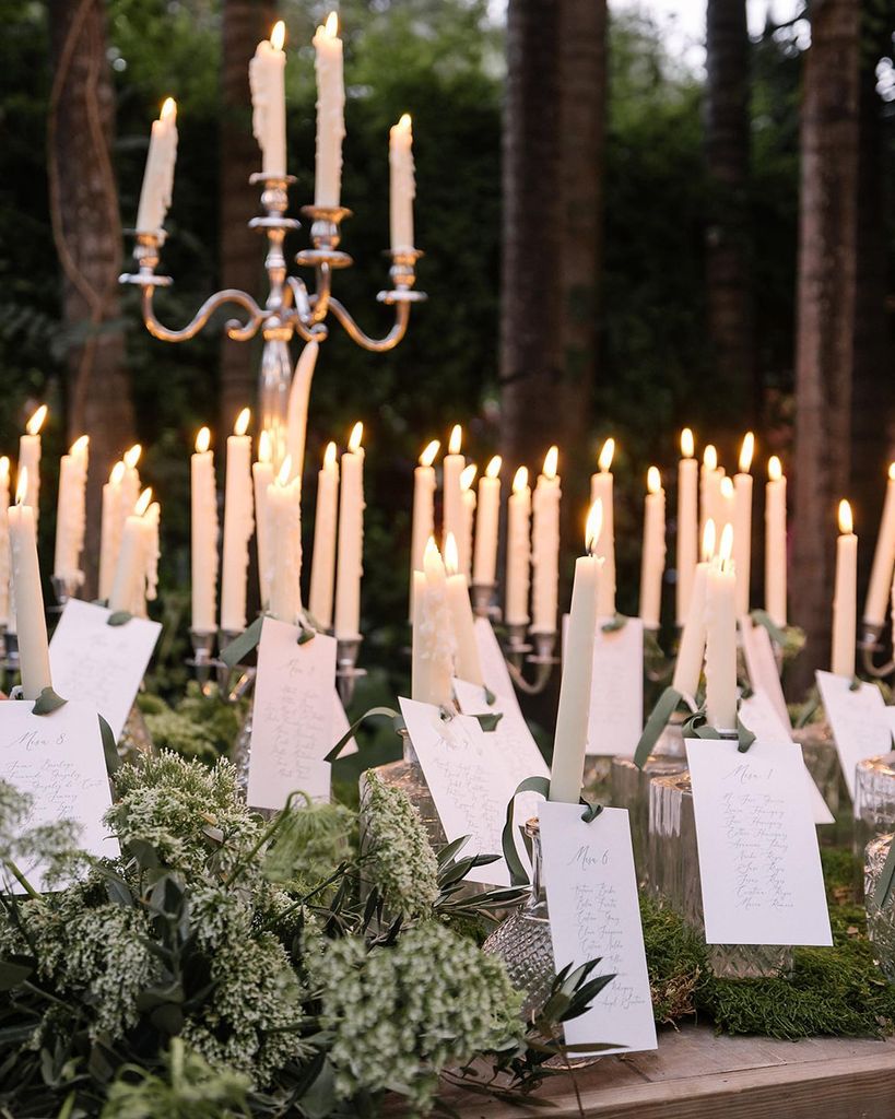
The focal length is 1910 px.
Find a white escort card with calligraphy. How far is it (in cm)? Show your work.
Position in the image: (598, 922)
Opposite edges: (575, 805), (624, 1050)
Size in pixels = sqrt((624 - 575)^2 + (1050 - 805)^2) = 250 px
Physical size: about 16.4 cm
Distance = focal length * physical size / size in pixels = 1910 * 16.4 / 250 = 125.3 cm
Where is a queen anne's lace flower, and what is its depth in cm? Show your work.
Position in the image: (410, 1009)
Opposite edges: (322, 1013), (519, 1004)
Size in pixels = sqrt((519 - 322)^2 + (1013 - 1004)^2) = 197 px
Physical size: about 11.6 cm
Distance = focal length * physical size / size in pixels = 1910 * 11.6 / 197 = 112.5 cm
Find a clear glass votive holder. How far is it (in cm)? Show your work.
Position in the image: (687, 879)
Opposite edges: (651, 782), (750, 977)
Size in pixels = sqrt((750 - 651)^2 + (977 - 782)^2) = 219 px
Physical size: about 16.3 cm
Distance = focal length * physical size / size in pixels = 1910 * 16.3 / 219 = 142.2 cm
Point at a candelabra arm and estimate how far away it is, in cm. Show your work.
Position in the image: (204, 316)
Opposite edges: (143, 318), (268, 315)
Size in pixels = sqrt((268 - 143)^2 + (318 - 315)^2) = 125 px
Physical size: about 11.6 cm
Distance = focal length * physical size / size in pixels = 1910 * 11.6 / 125 = 177.2 cm
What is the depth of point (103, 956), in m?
1.160
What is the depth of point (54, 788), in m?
1.312
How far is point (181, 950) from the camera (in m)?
1.156
